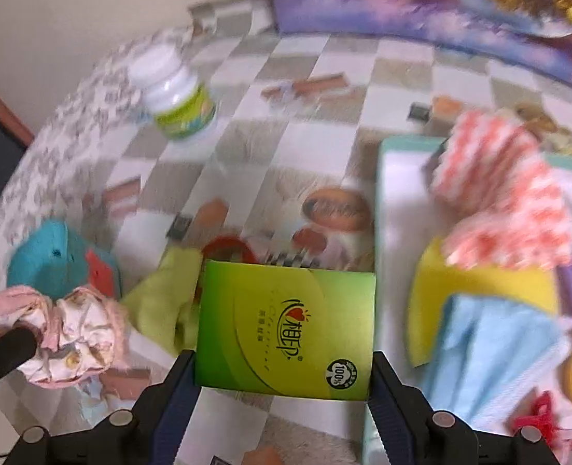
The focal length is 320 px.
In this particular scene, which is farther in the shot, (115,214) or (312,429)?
(115,214)

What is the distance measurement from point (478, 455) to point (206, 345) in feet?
0.306

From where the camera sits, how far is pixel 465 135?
0.198m

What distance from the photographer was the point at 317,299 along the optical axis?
0.108 m

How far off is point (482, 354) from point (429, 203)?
0.429 ft

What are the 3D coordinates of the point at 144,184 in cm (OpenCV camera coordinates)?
(-14.8, -5.4, 31.1)

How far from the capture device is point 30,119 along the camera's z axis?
1020 millimetres

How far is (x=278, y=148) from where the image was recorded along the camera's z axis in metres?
0.286

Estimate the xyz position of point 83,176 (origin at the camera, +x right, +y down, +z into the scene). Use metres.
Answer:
(-0.265, -0.082, 0.356)

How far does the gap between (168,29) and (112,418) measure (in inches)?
27.26

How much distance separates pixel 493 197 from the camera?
0.524ft

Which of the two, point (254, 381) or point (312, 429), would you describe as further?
point (312, 429)

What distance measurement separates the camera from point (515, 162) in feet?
0.516

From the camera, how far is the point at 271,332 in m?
0.104

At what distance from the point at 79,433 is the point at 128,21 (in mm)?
771

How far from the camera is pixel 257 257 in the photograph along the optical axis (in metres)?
0.239

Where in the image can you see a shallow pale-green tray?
(382, 228)

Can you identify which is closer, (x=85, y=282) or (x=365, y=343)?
(x=365, y=343)
